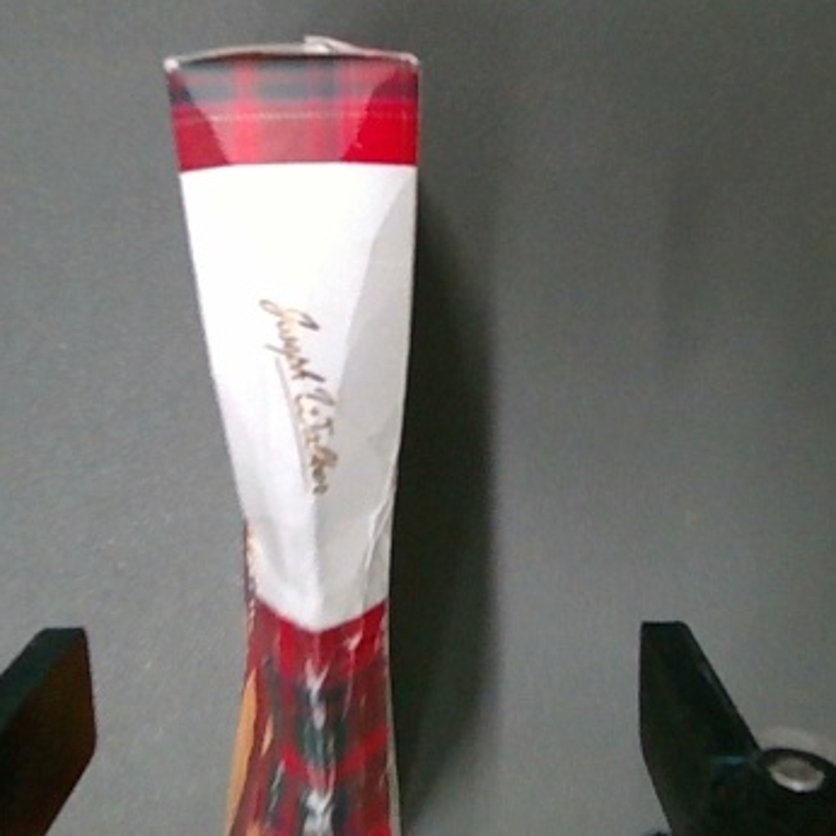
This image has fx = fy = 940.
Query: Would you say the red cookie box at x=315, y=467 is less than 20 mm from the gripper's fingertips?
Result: Nope.
